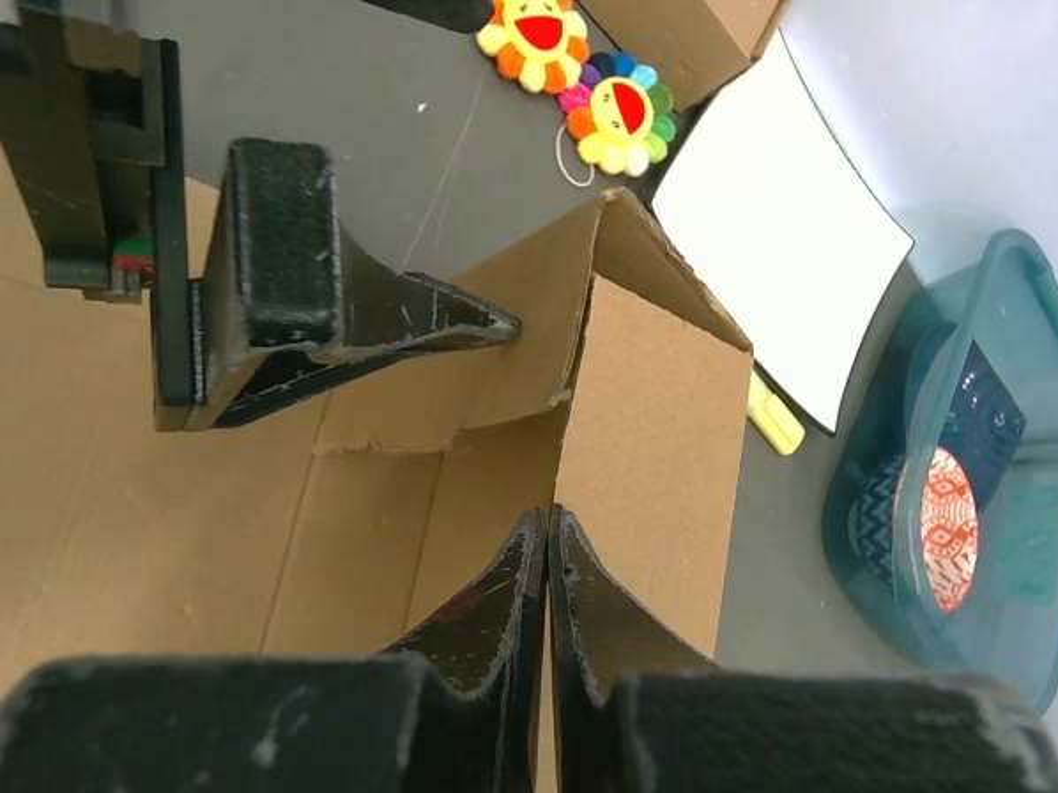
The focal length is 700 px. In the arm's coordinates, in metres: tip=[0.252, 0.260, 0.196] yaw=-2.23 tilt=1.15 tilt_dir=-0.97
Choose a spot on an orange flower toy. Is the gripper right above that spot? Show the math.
Orange flower toy: pixel (536, 43)
Spot straight below the gripper: (317, 537)
Error right in the picture ≈ 0.091 m
Error up in the picture ≈ 0.263 m
Picture right, in the arm's axes = (cos(yaw), sin(yaw)) = (cos(-2.23), sin(-2.23)) = (-0.612, -0.790)
Picture up, in the arm's axes = (-sin(yaw), cos(yaw)) = (0.790, -0.612)
Move = error right × picture right + error up × picture up = 0.091 × (-0.612, -0.790) + 0.263 × (0.790, -0.612) = (0.152, -0.233) m
New position = tip + move = (0.252, 0.260) + (0.152, -0.233) = (0.404, 0.027) m
Distance to move = √(0.152² + (-0.233)²) = 0.278 m
Lined up (within 0.02 m)? 0.278 ≥ 0.02, so no
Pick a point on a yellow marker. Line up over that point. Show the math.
Yellow marker: pixel (772, 416)
Spot straight below the gripper: (317, 537)
Error right in the picture ≈ 0.289 m
Error up in the picture ≈ 0.085 m
Picture right, in the arm's axes = (cos(yaw), sin(yaw)) = (cos(-2.23), sin(-2.23)) = (-0.612, -0.790)
Picture up, in the arm's axes = (-sin(yaw), cos(yaw)) = (0.790, -0.612)
Move = error right × picture right + error up × picture up = 0.289 × (-0.612, -0.790) + 0.085 × (0.790, -0.612) = (-0.110, -0.280) m
New position = tip + move = (0.252, 0.260) + (-0.110, -0.280) = (0.142, -0.020) m
Distance to move = √((-0.110)² + (-0.280)²) = 0.301 m
Lined up already (within 0.02 m)? 0.301 ≥ 0.02, so no
